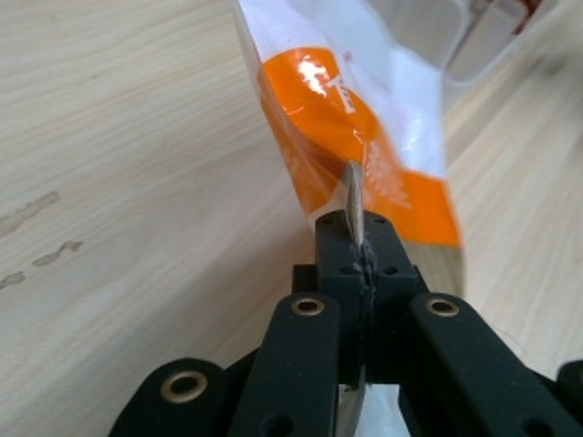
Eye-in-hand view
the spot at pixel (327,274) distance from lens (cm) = 8.2
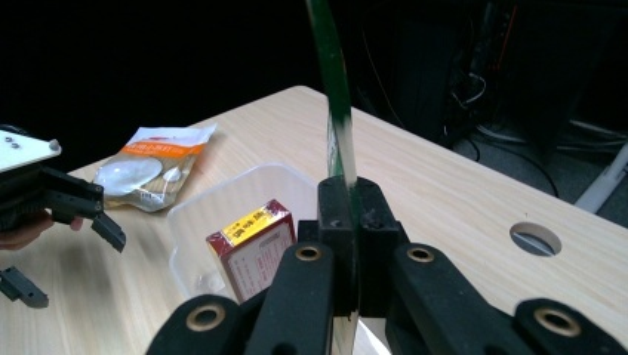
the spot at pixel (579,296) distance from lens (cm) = 30.2
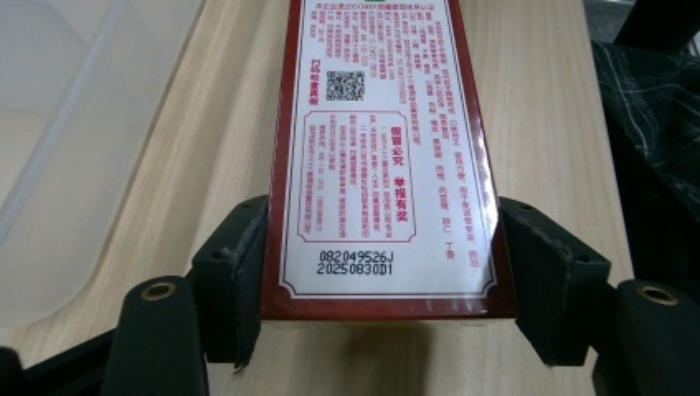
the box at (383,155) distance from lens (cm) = 8.4
